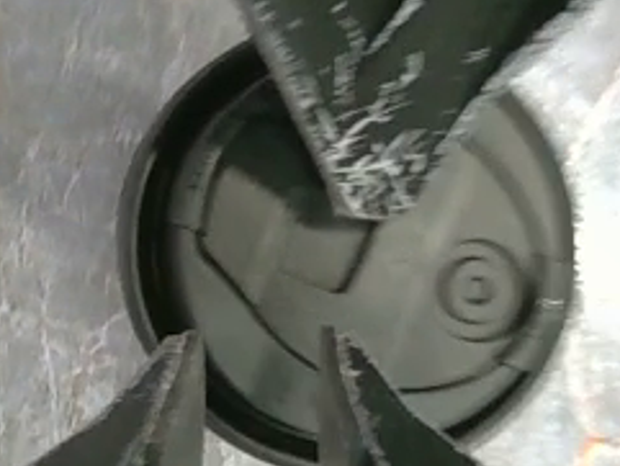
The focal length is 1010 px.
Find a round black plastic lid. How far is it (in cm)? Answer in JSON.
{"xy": [451, 292], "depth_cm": 17.9}
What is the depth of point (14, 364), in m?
0.28
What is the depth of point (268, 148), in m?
0.18
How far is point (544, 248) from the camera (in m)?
0.18
